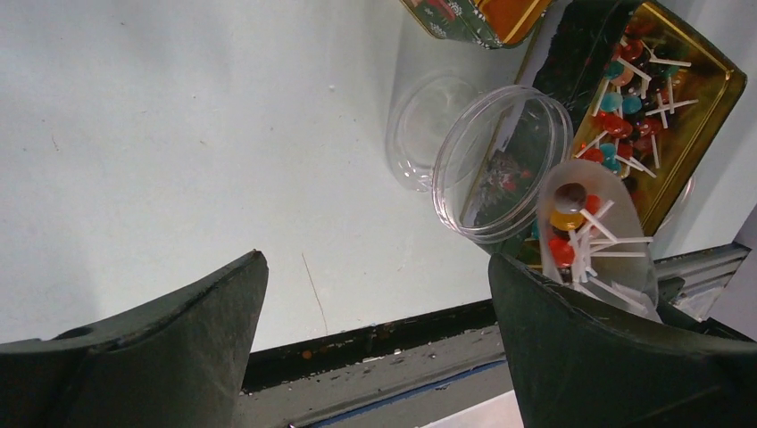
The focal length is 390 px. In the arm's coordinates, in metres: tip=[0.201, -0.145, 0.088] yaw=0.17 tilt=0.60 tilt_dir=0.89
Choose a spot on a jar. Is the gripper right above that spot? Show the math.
Jar: at (505, 138)
Where the gripper would land: (308, 182)
Gap right in the picture: about 0.114 m
Gap up in the picture: about 0.017 m
Picture right, in the arm's axes = (cos(yaw), sin(yaw)) = (cos(0.17), sin(0.17)) = (0.986, 0.169)
Picture up, in the arm's axes = (-sin(yaw), cos(yaw)) = (-0.169, 0.986)
Move = gap right * picture right + gap up * picture up = 0.114 * (0.986, 0.169) + 0.017 * (-0.169, 0.986) = (0.110, 0.036) m
Target = tip + move = (0.201, -0.145) + (0.110, 0.036) = (0.311, -0.109) m
Length of the move = sqrt(0.110^2 + 0.036^2) = 0.116 m
Lined up (within 0.02 m)? 0.116 >= 0.02, so no
